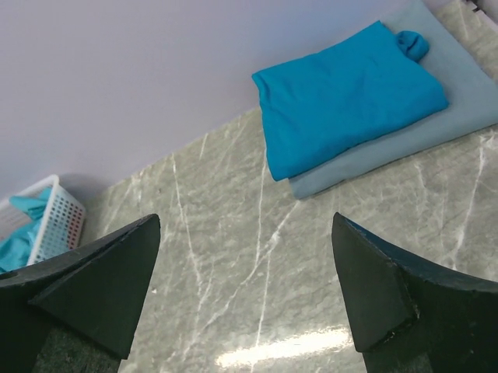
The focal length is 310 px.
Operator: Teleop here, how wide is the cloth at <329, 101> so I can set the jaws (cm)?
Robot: Best guess: 20.9 centimeters.
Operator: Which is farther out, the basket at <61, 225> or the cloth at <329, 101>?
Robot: The basket is more distant.
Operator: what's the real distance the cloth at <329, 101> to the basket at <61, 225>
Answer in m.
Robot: Approximately 0.588 meters.
